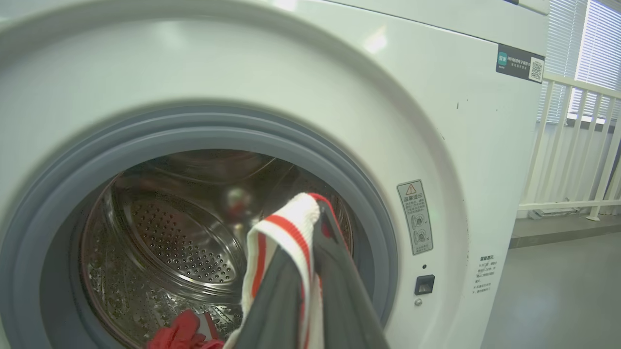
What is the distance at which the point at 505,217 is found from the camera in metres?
0.211

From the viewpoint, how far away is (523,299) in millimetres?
972

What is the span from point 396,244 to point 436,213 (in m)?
0.044

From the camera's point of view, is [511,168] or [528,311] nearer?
[511,168]

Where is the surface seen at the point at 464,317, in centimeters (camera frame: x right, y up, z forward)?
(15.5, -13.3, 23.6)

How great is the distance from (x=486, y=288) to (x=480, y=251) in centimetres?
4.6

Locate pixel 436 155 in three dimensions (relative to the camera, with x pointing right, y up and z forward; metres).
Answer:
(0.102, 0.025, 0.192)

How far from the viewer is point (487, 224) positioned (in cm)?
21.1

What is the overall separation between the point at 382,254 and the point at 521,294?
1.241m

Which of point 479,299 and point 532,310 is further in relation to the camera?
point 532,310

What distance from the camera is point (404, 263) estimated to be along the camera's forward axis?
0.717 feet

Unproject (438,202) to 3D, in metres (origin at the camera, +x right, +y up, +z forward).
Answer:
(0.110, -0.014, 0.204)

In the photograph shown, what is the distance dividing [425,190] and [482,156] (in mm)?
53

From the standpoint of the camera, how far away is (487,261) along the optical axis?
0.222 metres

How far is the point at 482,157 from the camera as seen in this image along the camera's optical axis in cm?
19.3

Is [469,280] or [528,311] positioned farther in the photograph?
[528,311]

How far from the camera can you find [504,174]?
0.199 m

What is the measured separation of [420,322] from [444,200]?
13.0cm

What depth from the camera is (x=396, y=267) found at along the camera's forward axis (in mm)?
215

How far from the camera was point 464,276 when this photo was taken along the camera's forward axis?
221 mm

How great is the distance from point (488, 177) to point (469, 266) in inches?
3.36
